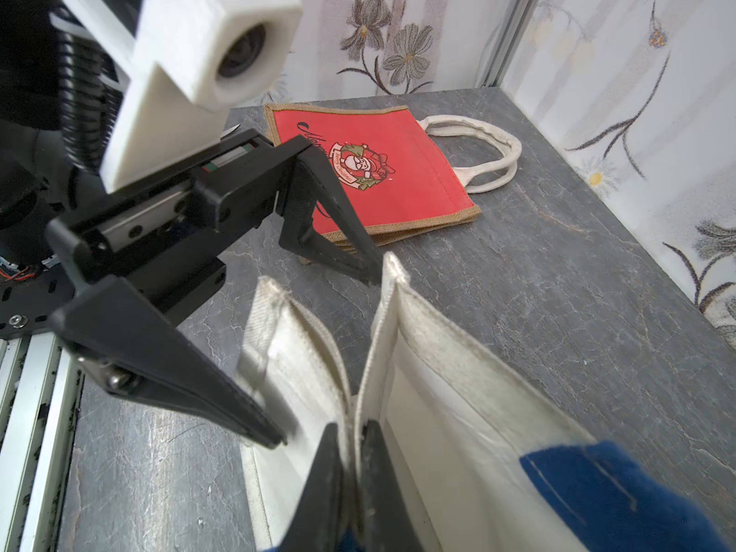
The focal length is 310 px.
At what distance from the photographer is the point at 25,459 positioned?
0.802ft

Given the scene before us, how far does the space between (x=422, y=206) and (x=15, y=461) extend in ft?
1.549

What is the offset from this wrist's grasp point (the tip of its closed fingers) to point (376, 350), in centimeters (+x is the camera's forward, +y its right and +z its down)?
(0.5, 0.8, -2.6)

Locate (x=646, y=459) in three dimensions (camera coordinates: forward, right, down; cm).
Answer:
(32.4, 26.8, 16.6)

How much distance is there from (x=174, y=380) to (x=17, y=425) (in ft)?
0.978

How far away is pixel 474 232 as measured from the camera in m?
0.448

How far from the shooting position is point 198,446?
0.888 ft

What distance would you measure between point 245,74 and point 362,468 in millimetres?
100

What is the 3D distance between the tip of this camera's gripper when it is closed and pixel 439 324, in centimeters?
4.6

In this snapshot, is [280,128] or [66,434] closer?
[66,434]

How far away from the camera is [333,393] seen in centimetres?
9.9

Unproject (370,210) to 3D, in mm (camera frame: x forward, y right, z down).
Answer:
(401, 3, -79)

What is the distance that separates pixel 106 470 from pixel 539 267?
51.0 centimetres

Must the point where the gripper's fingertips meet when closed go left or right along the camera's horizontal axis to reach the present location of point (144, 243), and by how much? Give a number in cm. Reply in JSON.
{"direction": "left", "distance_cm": 8.4}

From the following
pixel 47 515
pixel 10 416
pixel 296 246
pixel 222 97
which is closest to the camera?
pixel 222 97

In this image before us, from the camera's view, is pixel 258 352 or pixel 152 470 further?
pixel 152 470

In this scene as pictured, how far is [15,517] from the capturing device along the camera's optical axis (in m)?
0.229

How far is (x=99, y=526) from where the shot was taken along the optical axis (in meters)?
0.235

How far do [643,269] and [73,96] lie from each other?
0.598 m

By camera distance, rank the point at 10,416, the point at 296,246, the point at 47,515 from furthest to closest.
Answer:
1. the point at 10,416
2. the point at 47,515
3. the point at 296,246

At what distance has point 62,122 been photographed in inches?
4.36

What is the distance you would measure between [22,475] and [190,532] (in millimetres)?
147

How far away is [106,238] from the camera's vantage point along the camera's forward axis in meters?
0.102

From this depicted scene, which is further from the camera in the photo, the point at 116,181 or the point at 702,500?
the point at 702,500

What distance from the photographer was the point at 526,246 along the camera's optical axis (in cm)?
44.7

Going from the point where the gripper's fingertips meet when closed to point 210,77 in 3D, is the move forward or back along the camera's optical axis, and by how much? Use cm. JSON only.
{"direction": "back", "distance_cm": 2.0}

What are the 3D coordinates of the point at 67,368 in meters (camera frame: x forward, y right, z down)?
(0.282, -0.290, 0.083)
